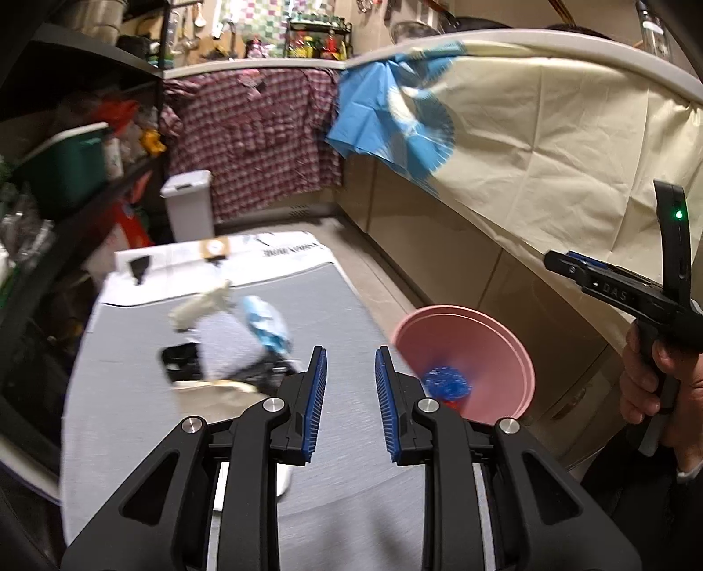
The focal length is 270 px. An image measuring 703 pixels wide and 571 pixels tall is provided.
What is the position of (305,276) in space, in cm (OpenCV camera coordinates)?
(-7.6, -1.5, 44.0)

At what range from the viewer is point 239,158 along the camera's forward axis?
1.016m

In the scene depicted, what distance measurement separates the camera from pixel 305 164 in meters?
1.127

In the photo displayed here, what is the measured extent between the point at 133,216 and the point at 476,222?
3.332 feet

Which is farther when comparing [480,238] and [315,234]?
[315,234]

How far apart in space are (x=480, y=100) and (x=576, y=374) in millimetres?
547

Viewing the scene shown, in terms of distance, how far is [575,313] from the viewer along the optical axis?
350mm

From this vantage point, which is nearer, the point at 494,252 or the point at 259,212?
the point at 494,252

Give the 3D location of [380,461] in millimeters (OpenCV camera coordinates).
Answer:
(27, 168, 218)

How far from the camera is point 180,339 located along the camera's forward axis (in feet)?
1.019

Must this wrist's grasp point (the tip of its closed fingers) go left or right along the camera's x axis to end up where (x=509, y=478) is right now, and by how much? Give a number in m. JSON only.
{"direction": "right", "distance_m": 0.039}

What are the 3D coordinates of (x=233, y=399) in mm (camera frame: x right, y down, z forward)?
(-103, 98, 204)

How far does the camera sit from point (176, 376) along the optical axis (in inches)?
9.91

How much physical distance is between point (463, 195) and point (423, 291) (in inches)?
14.73

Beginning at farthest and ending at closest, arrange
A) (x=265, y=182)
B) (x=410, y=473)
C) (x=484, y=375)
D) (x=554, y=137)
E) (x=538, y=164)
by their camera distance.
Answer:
(x=265, y=182), (x=484, y=375), (x=538, y=164), (x=554, y=137), (x=410, y=473)

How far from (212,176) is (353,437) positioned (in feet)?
3.823

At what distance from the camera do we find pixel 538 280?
16.61 inches

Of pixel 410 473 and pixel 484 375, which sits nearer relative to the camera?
pixel 410 473

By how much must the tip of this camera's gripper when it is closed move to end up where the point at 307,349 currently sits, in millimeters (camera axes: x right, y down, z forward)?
(-54, 44, 194)

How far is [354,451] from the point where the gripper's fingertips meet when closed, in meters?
0.158

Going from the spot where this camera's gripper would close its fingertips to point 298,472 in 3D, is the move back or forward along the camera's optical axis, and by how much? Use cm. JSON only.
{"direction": "forward", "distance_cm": 7.3}

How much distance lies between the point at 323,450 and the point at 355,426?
1.66 inches

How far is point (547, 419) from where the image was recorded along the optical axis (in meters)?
0.412

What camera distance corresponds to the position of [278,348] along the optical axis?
0.311 metres

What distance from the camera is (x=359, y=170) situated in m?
1.043

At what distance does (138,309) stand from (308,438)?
42.5cm

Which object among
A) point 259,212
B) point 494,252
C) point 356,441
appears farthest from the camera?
point 259,212
